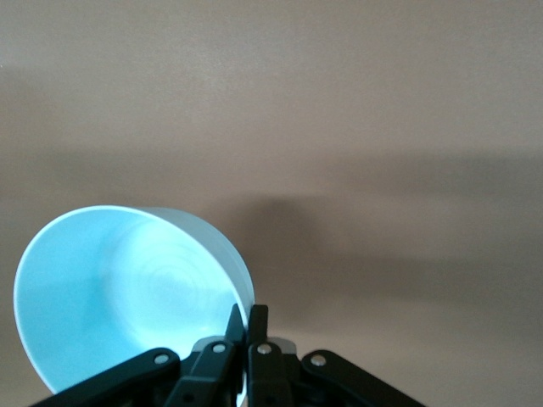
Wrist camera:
Which sits in front relative to the camera, the blue bowl at (x=120, y=297) or the spot at (x=50, y=43)?
Answer:
The blue bowl at (x=120, y=297).
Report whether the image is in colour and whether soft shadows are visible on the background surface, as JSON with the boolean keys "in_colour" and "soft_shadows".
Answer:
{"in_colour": true, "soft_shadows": true}
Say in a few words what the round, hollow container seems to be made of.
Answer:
Probably smooth plastic
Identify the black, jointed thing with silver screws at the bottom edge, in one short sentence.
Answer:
It is the robot's or hand-held tool's gripper.
